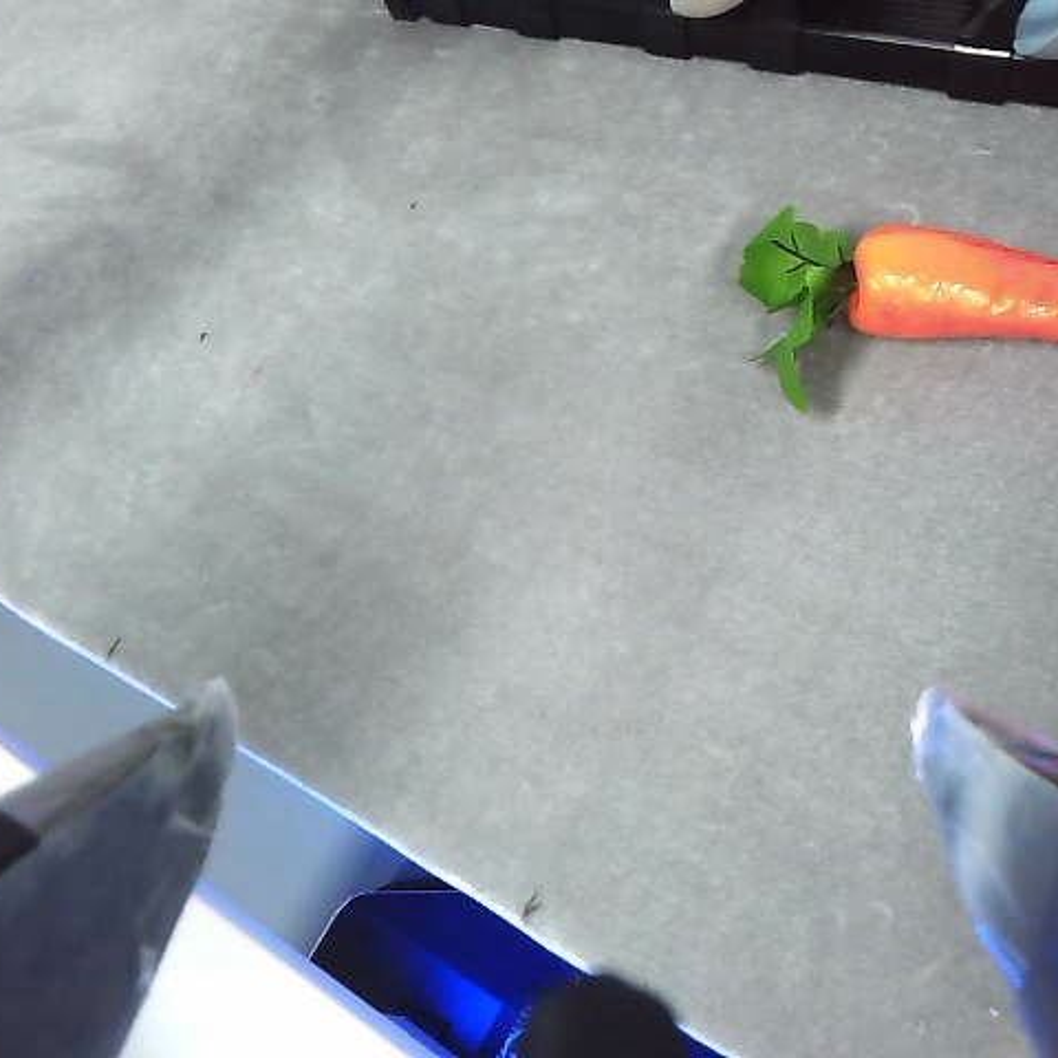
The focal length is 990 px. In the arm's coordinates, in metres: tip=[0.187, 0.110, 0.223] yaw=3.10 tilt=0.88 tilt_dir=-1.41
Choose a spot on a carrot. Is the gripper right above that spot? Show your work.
Carrot: at (1054, 294)
Where the gripper would land: (736, 910)
Error right in the picture ≈ 0.127 m
Error up in the picture ≈ 0.194 m
Picture right, in the arm's axes = (cos(yaw), sin(yaw)) = (cos(3.10), sin(3.10)) = (-0.999, 0.042)
Picture up, in the arm's axes = (-sin(yaw), cos(yaw)) = (-0.042, -0.999)
Move = error right × picture right + error up × picture up = 0.127 × (-0.999, 0.042) + 0.194 × (-0.042, -0.999) = (-0.135, -0.188) m
New position = tip + move = (0.187, 0.110) + (-0.135, -0.188) = (0.052, -0.078) m
Length of the move = √((-0.135)² + (-0.188)²) = 0.231 m
Lined up (within 0.02 m)? 0.231 ≥ 0.02, so no
